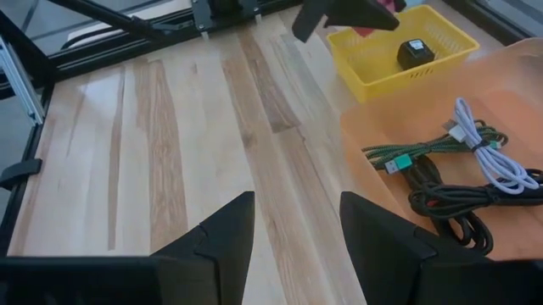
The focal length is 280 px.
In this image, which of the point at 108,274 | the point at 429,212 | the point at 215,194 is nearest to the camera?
the point at 108,274

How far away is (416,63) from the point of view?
0.370 m

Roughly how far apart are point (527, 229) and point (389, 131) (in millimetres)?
163

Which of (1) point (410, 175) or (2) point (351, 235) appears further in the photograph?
(1) point (410, 175)

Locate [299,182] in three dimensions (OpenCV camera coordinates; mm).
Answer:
(31, 33, 329)

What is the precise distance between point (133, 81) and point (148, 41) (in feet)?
0.302

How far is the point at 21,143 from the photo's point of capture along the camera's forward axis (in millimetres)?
447

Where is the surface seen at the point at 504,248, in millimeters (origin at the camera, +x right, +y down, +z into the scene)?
(215, 87, 255)

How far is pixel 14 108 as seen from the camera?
50.3cm

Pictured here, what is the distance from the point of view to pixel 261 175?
342mm

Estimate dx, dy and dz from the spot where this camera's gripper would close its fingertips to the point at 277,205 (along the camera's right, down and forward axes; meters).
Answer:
(-0.006, 0.039, 0.209)

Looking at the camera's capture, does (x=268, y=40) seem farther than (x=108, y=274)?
Yes

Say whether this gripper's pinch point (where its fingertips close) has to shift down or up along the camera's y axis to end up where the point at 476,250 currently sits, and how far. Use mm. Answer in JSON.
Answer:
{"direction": "down", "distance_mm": 61}

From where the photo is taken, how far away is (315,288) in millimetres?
265

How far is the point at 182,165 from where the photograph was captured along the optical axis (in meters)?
0.370

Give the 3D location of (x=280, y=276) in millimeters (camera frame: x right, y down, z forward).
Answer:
(7, 122, 276)

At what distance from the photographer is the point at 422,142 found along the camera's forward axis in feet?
1.085

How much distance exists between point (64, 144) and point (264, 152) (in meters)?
0.324

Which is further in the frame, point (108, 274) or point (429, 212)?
point (429, 212)

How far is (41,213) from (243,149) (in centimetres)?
28.3

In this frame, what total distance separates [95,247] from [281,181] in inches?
9.18

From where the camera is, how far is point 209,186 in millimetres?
346

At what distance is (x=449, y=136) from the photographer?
30.7 centimetres

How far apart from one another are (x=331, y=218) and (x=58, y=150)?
42.1 centimetres

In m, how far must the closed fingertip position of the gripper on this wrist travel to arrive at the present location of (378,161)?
0.201

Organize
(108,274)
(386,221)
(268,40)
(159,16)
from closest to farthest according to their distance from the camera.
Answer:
1. (108,274)
2. (386,221)
3. (268,40)
4. (159,16)

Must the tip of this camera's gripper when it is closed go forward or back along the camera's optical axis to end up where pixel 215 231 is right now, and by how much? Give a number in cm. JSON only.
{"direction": "back", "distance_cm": 3.8}
